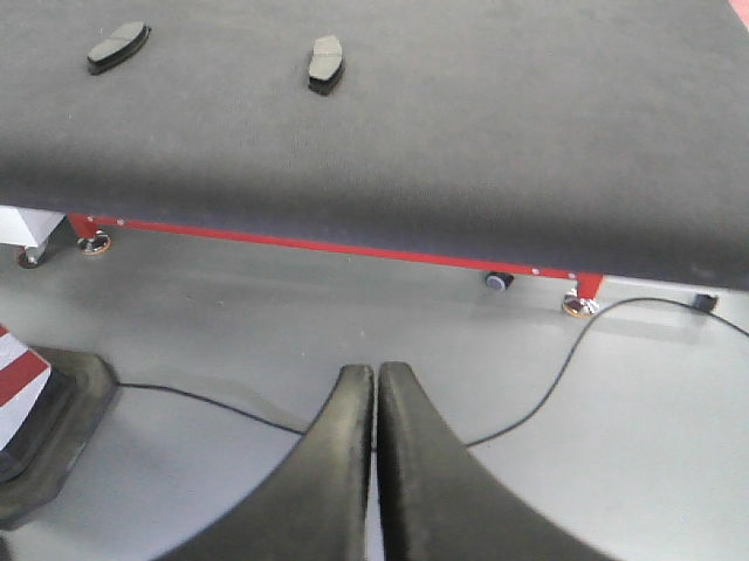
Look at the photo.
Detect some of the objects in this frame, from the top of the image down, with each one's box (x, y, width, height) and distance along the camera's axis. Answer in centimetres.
1. red and white box: [0, 325, 73, 158]; 113.3 cm
2. black floor base: [0, 348, 117, 181]; 124.1 cm

